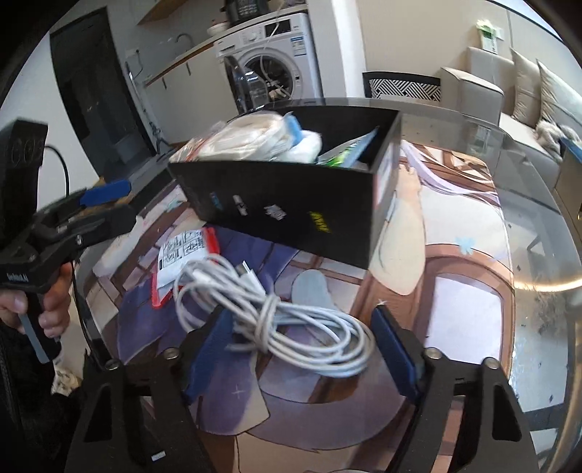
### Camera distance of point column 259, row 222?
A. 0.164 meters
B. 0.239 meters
A

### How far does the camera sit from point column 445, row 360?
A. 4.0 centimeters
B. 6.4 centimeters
B

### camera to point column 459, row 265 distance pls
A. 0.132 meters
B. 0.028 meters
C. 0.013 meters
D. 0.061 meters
A

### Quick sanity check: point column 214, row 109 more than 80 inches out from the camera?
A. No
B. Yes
A

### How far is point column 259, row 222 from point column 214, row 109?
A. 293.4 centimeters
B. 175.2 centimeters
B

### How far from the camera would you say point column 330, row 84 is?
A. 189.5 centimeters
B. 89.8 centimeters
B

